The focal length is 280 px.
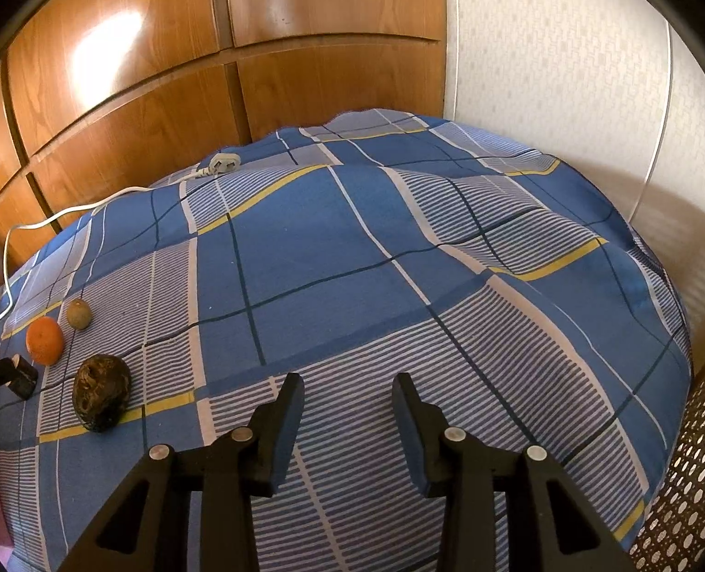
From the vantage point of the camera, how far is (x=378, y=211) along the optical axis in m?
0.206

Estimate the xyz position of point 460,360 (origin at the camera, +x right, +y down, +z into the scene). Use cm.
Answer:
(5.3, 3.6, 12.9)

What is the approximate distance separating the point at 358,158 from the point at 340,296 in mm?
207

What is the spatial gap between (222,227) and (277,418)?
18.7 centimetres

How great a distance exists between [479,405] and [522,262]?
0.117 meters

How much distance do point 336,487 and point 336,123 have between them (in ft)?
1.503

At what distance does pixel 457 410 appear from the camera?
0.111 meters

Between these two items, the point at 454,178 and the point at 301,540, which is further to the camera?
the point at 454,178

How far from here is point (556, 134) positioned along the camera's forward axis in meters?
0.284

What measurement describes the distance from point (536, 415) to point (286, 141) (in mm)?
407

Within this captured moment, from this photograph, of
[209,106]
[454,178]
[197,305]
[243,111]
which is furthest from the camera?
[243,111]

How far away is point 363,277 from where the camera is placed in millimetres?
173

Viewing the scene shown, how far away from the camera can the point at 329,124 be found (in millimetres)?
404

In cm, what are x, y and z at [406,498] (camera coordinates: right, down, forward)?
(2.2, 8.1, 8.5)

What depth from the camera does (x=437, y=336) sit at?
140 mm

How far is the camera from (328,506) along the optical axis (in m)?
0.084

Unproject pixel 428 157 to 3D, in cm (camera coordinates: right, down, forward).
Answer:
(8.9, -15.4, 30.3)

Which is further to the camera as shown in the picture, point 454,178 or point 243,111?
point 243,111

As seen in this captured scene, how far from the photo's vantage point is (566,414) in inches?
3.26

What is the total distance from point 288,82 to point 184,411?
17.39 inches

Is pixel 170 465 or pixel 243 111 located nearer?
pixel 170 465

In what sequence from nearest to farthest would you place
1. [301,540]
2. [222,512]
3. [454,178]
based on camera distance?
[222,512]
[301,540]
[454,178]

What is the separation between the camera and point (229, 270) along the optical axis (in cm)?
18.3
